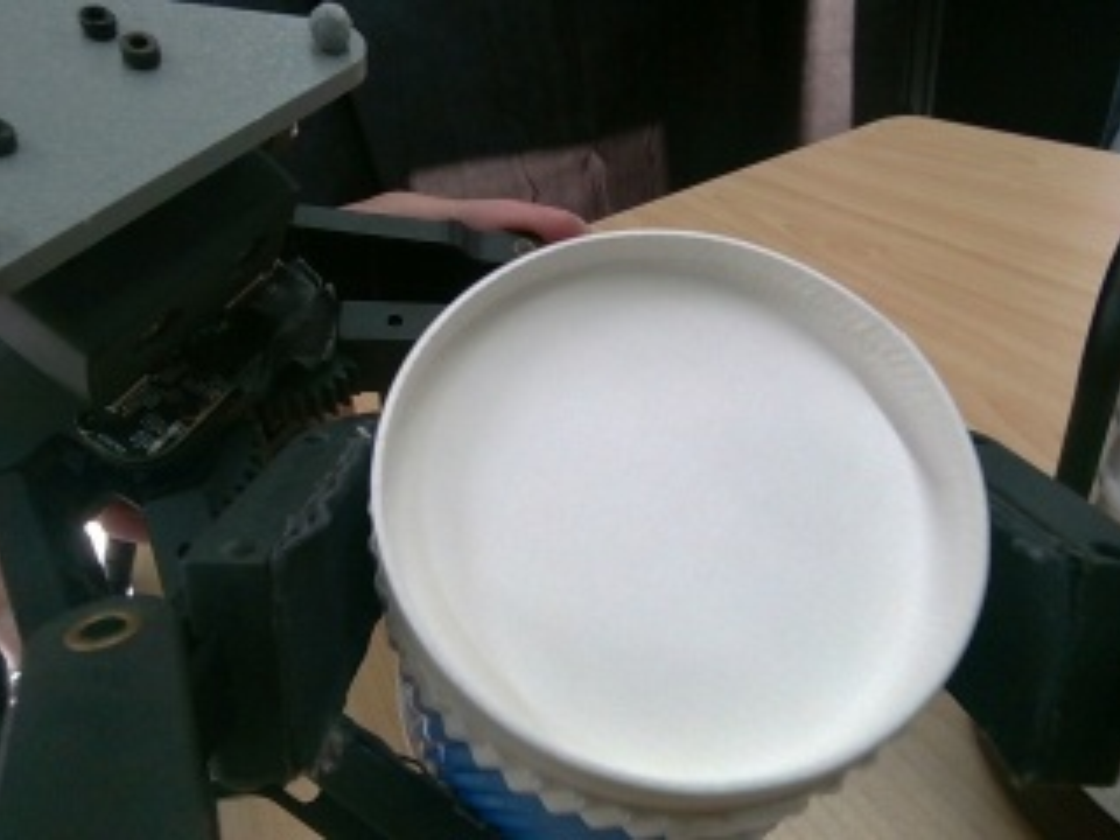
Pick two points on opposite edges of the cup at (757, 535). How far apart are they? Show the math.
True span ≈ 6.0 cm
Endpoints: (376, 535), (988, 535)
Apparent span = 988 − 376 = 612 px
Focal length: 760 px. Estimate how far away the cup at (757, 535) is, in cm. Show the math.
Depth = focal length × true span ÷ apparent span = 760 × 6.0 ÷ 612 = 7.5 cm
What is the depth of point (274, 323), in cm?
13.9
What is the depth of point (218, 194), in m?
0.12
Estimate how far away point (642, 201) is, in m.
1.41
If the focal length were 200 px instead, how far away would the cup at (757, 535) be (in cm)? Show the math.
Depth = focal length × true span ÷ apparent span = 200 × 6.0 ÷ 612 = 2.0 cm
